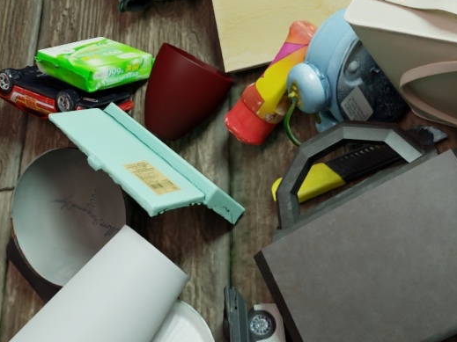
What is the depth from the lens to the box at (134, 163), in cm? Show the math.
Edge pixels: (48, 117), (244, 210)
True size parallel to the image plane ≈ 22.0 cm
Size in pixels = √((244 - 48)² + (210 - 117)²) = 217 px
Focal length ≈ 810 px
Distance from the camera = focal length · true size / size in pixels = 810 · 22.0 / 217 = 82.1 cm
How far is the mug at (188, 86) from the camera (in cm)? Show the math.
Edge pixels: (201, 59), (158, 138)
True size parallel to the image plane ≈ 9.7 cm
Size in pixels = √((201 - 158)² + (138 - 59)²) = 90 px
Distance from the camera = focal length · true size / size in pixels = 810 · 9.7 / 90 = 87.3 cm
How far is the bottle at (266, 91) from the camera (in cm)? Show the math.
Edge pixels: (316, 27), (236, 138)
True size parallel to the image plane ≈ 13.8 cm
Size in pixels = √((316 - 236)² + (138 - 27)²) = 137 px
Distance from the camera = focal length · true size / size in pixels = 810 · 13.8 / 137 = 81.6 cm
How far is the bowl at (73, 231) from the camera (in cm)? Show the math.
Edge pixels: (14, 265), (107, 174)
True size parallel to the image plane ≈ 13.9 cm
Size in pixels = √((107 - 14)² + (265 - 174)²) = 130 px
Distance from the camera = focal length · true size / size in pixels = 810 · 13.9 / 130 = 86.6 cm
